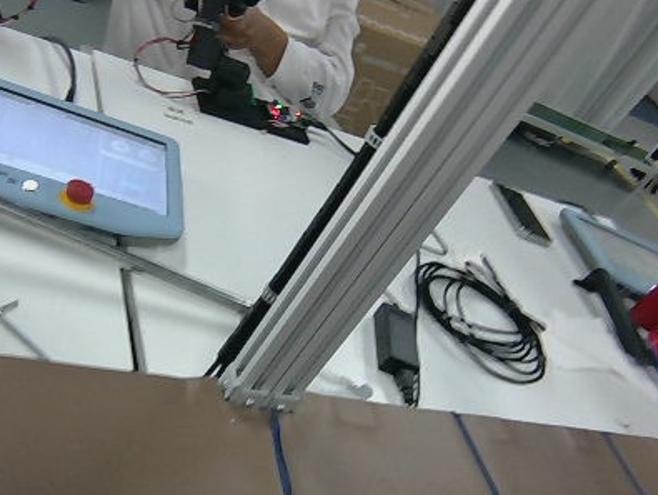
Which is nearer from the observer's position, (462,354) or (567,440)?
(567,440)

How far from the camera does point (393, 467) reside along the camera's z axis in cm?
70.4

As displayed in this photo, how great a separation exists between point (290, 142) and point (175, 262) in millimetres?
440

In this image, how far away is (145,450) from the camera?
0.572m

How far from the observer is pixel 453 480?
2.407 ft

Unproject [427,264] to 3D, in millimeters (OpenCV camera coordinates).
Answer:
(144, 25, 1149)

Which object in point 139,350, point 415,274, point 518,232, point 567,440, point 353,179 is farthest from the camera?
point 518,232

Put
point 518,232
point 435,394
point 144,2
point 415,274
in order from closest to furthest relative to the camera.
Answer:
point 435,394 < point 415,274 < point 144,2 < point 518,232

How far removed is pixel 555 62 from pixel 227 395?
35.9cm

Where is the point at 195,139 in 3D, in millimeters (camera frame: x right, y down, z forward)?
(-192, -155, 1112)

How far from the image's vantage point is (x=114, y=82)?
1.116 meters

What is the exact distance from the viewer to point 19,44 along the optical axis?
105.8 centimetres

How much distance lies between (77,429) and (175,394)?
0.312 ft

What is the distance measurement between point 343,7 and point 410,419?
3.548ft

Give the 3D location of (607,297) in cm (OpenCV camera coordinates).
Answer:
(48.1, 8.8, 137.5)

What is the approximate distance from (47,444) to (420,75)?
36.0cm

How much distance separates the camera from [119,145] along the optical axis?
0.942 metres

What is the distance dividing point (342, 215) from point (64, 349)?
317 mm

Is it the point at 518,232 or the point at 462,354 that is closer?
the point at 462,354

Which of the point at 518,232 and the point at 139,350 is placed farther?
the point at 518,232

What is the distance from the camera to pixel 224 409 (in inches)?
25.30

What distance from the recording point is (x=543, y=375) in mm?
1117

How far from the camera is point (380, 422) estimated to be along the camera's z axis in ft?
2.427
